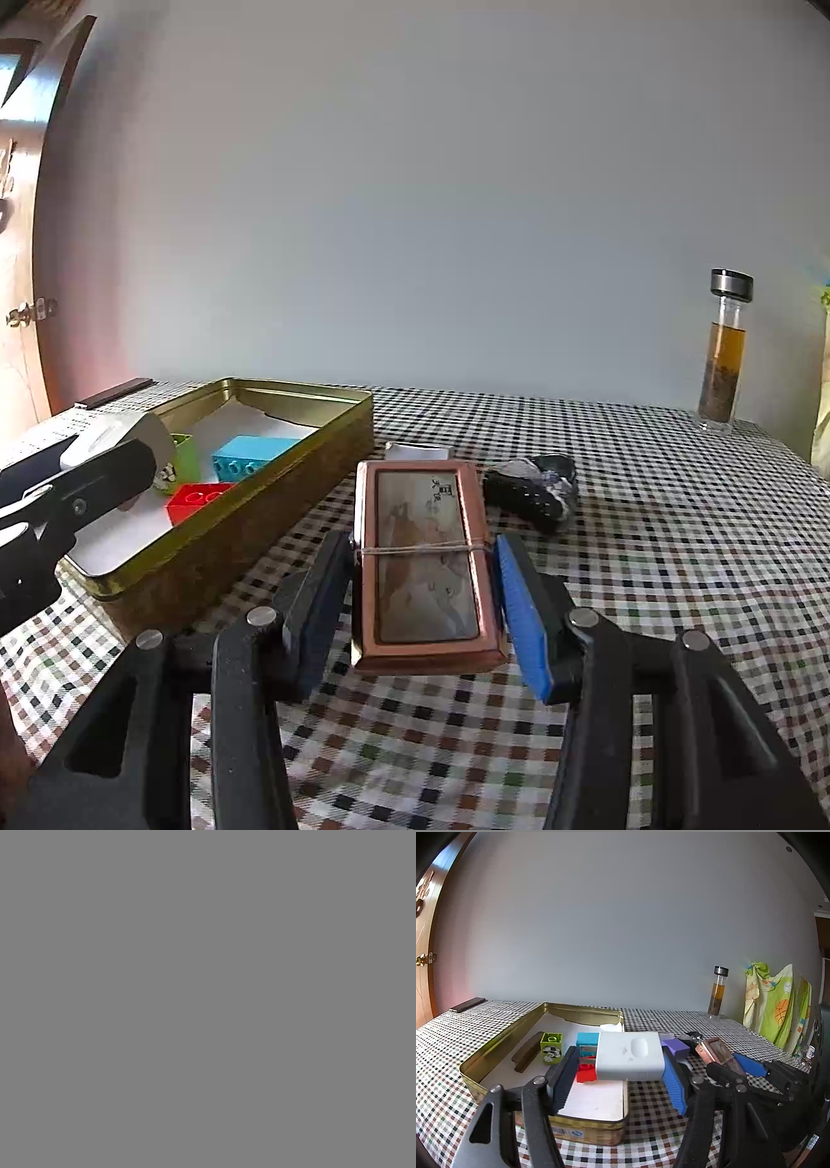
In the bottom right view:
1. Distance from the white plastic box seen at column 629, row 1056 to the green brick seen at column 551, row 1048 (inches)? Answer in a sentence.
The distance of the green brick seen at column 551, row 1048 from the white plastic box seen at column 629, row 1056 is about 5.8 inches.
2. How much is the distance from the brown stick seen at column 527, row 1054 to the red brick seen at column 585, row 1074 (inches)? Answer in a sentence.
The distance from the brown stick seen at column 527, row 1054 to the red brick seen at column 585, row 1074 is 3.8 inches.
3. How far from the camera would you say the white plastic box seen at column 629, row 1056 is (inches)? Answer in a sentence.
The scene depth at the white plastic box seen at column 629, row 1056 is 4.1 inches.
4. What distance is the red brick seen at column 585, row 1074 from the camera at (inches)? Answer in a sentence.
Along the camera's viewing axis, the red brick seen at column 585, row 1074 is 7.4 inches out.
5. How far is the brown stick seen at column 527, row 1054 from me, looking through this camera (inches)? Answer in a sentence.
The z-distance from the camera to the brown stick seen at column 527, row 1054 is 7.9 inches.
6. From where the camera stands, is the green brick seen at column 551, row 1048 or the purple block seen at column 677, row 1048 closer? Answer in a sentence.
Of the two, the green brick seen at column 551, row 1048 and the purple block seen at column 677, row 1048, the one nearest the camera is the green brick.
